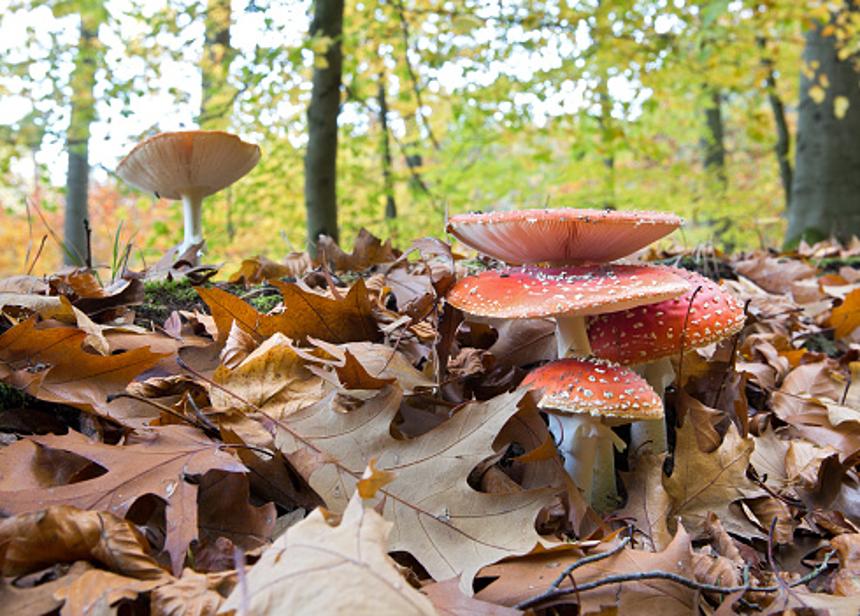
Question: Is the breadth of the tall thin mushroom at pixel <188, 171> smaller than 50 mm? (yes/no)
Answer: no

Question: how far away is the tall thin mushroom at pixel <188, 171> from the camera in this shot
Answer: 605 mm

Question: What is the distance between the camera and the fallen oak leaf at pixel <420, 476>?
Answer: 312 mm

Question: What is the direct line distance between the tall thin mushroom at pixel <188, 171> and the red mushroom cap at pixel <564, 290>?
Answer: 400 mm

